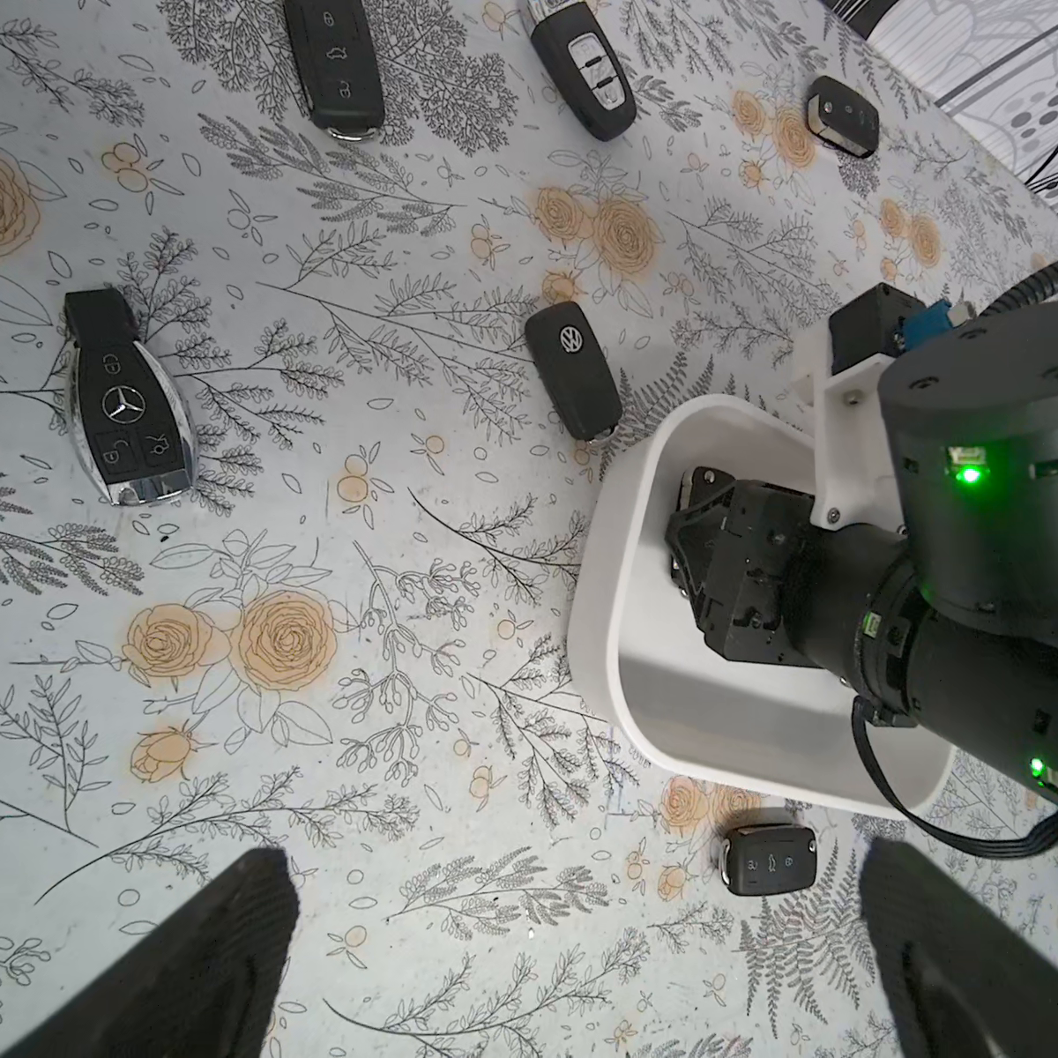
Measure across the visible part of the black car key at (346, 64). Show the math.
Actual size ≈ 3.4 cm
Edge pixels: (298, 75), (375, 59)
Apparent size = sqrt((375 - 298)^2 + (75 - 59)^2) = 79 px
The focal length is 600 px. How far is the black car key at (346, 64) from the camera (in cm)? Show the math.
Depth = focal length * actual size / apparent size = 600 * 3.4 / 79 = 25.8 cm
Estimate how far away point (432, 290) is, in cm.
28.6
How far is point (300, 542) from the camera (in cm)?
25.2
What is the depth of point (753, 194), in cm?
38.9
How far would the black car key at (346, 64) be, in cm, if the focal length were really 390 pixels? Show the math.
Depth = focal length * actual size / apparent size = 390 * 3.4 / 79 = 16.8 cm
